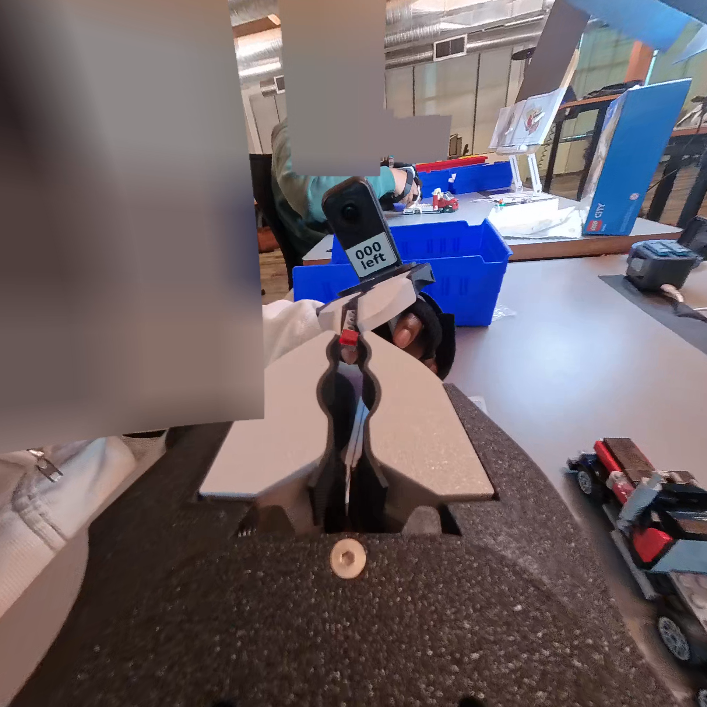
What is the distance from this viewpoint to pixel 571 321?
0.400 metres

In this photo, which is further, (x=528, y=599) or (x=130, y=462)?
(x=130, y=462)

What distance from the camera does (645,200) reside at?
282.2 centimetres

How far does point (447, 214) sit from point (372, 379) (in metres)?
1.061

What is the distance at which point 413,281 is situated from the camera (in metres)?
0.183

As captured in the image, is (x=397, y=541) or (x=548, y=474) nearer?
(x=397, y=541)

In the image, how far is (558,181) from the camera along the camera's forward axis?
16.165 feet

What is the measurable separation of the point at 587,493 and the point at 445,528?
0.210m

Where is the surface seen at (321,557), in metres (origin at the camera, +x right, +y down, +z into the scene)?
(-0.005, 0.035, 0.050)

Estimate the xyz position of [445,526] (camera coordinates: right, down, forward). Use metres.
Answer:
(0.019, 0.036, 0.062)

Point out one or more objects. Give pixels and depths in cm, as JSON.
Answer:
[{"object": "blue bin", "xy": [459, 268], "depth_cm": 36.5}, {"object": "small red brick", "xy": [348, 337], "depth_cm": 13.9}, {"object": "partly built truck", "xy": [650, 531], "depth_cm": 14.6}, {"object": "bench", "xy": [573, 363], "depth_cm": 32.7}]

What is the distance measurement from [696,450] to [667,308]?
26.8 cm

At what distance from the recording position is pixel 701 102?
78.10 inches

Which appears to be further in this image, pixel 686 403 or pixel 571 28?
pixel 571 28

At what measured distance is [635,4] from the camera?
58.8 cm

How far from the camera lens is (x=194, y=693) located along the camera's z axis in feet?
0.122

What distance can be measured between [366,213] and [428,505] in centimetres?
23.9

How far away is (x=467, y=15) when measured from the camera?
4.796 m
